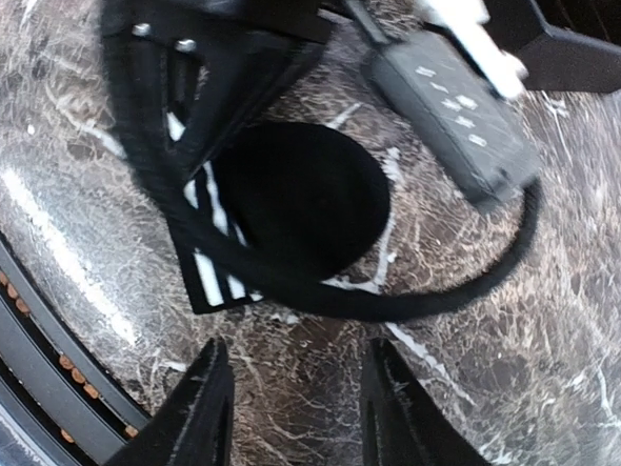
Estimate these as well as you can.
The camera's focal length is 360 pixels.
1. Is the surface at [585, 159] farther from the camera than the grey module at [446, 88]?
Yes
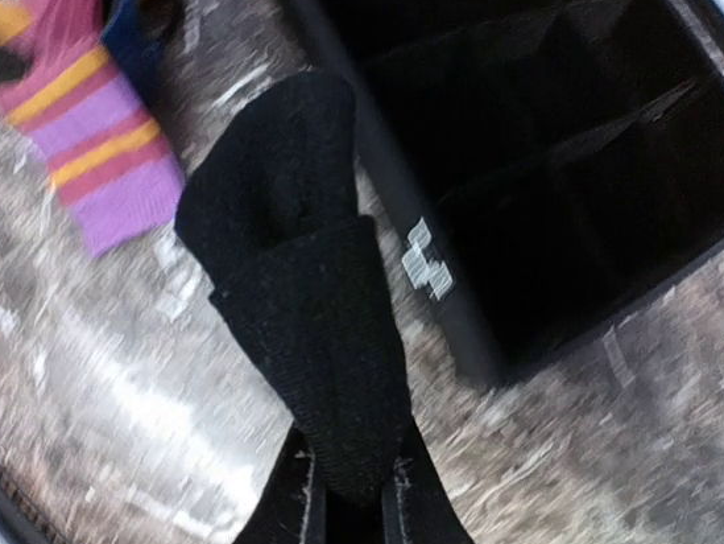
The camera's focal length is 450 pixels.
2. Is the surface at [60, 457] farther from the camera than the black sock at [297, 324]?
Yes
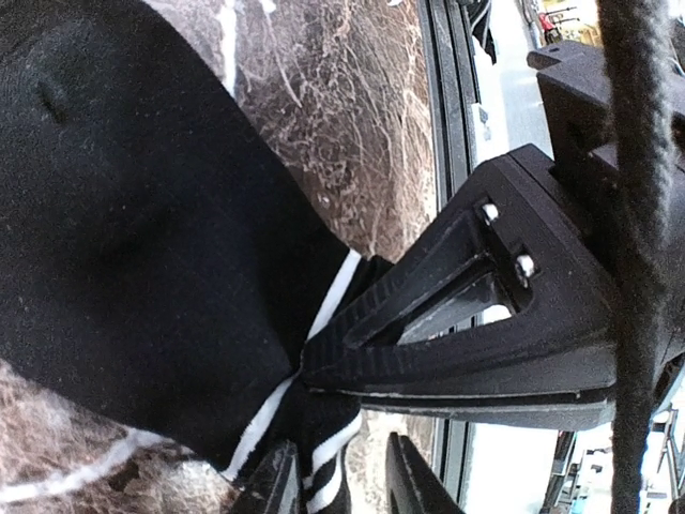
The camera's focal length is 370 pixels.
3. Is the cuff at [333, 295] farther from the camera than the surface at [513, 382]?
Yes
